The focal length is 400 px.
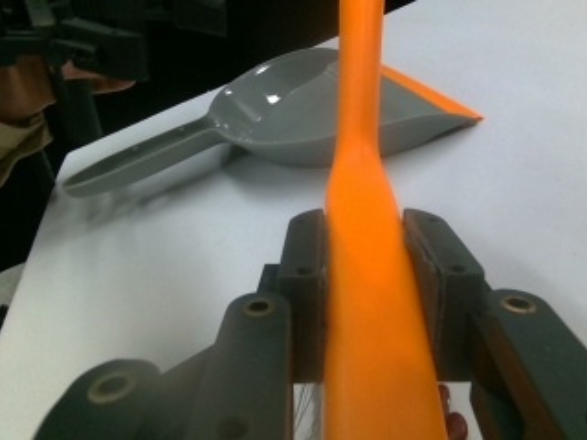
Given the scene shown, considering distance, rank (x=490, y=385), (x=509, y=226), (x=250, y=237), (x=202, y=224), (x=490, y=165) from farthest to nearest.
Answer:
(x=202, y=224) > (x=250, y=237) > (x=490, y=165) > (x=509, y=226) > (x=490, y=385)

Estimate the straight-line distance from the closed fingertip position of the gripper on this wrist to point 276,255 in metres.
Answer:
0.099

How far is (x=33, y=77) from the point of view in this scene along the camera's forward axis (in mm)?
279

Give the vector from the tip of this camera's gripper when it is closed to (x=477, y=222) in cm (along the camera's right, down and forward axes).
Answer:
(6.5, -0.7, 6.3)

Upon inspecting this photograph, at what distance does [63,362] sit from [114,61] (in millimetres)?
150

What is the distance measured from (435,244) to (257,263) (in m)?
0.133

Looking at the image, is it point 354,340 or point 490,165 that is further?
point 490,165

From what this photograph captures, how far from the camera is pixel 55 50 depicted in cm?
20.5

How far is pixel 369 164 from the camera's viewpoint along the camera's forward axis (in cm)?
10.8

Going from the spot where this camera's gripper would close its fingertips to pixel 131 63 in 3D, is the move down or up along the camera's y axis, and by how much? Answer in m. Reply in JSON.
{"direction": "up", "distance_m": 0.086}

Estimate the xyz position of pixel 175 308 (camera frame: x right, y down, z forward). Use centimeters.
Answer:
(-5.8, 4.4, 20.3)

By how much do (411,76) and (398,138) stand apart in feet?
0.356

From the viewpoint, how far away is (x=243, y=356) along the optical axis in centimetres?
5.9

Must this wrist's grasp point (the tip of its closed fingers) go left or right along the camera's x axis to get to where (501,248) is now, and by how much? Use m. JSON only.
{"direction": "right", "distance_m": 0.069}

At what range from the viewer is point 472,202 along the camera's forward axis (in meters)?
0.184

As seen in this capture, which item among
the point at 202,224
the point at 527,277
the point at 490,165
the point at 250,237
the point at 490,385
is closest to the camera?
the point at 490,385

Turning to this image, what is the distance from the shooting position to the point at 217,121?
277 mm

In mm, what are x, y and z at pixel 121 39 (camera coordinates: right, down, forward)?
(-81, -86, 195)

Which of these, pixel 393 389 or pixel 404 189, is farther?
pixel 404 189

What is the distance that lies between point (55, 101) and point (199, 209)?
139mm

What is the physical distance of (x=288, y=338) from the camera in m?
0.063

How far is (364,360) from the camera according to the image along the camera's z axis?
0.071 metres

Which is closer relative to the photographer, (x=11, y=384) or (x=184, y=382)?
(x=184, y=382)

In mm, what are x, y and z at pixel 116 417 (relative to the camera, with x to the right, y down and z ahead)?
(-23, 26, 54)

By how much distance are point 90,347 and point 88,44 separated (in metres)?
0.148

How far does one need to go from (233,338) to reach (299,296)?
1.7 centimetres

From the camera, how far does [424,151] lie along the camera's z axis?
0.228 metres
